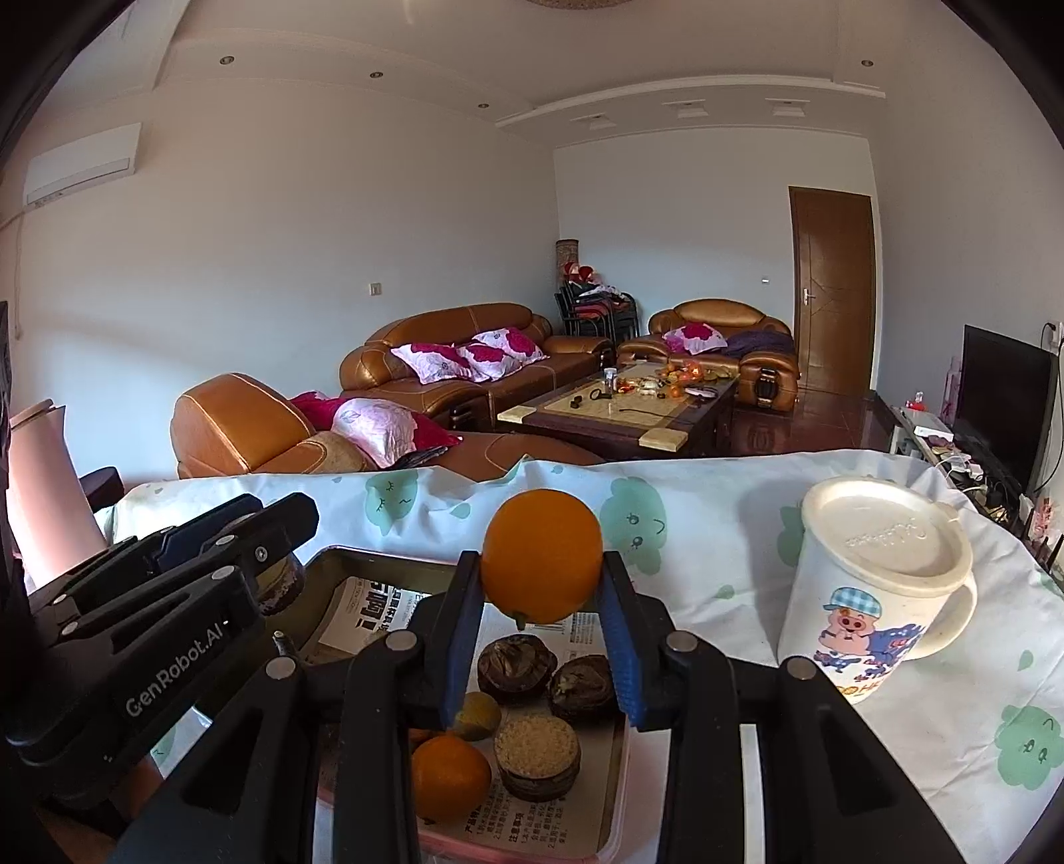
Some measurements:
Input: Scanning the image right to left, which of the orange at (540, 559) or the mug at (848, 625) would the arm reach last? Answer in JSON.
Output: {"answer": "the orange"}
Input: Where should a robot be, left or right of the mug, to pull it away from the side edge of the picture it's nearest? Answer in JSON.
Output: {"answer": "left"}
